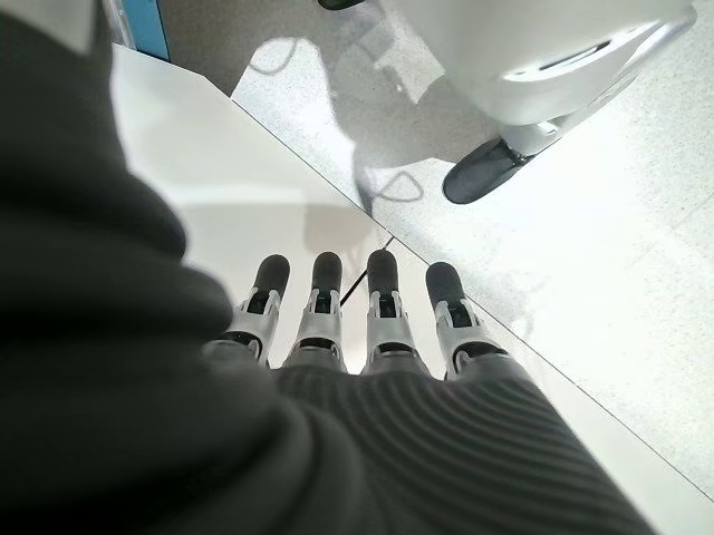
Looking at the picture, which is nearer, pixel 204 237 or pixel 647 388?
pixel 204 237

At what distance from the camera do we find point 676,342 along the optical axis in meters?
0.485

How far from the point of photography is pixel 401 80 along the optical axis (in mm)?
512

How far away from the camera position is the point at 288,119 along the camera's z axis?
579 millimetres

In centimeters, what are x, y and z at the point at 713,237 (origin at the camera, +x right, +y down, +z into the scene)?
(53.7, -4.5, 45.0)

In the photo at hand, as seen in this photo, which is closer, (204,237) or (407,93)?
(204,237)

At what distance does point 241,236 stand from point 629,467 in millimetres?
503

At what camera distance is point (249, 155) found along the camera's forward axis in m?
0.402

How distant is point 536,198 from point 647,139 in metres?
0.151

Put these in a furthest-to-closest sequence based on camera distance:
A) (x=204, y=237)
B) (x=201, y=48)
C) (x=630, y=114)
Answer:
(x=201, y=48) → (x=630, y=114) → (x=204, y=237)

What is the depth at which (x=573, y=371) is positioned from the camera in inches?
21.04

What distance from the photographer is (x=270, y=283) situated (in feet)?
0.403

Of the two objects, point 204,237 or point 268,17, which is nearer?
point 204,237

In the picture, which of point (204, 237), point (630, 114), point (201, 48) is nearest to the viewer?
point (204, 237)

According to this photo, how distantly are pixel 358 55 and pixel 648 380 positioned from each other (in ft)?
2.206

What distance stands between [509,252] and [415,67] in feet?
1.049

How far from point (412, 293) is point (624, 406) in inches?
17.07

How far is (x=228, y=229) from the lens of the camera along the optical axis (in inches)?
10.32

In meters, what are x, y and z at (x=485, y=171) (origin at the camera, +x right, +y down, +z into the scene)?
(0.231, -0.146, 0.491)

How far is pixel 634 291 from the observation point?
19.41 inches

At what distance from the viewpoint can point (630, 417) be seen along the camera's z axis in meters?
0.522

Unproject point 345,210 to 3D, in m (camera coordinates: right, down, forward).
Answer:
(0.023, -0.083, 0.460)

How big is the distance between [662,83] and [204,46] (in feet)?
2.280
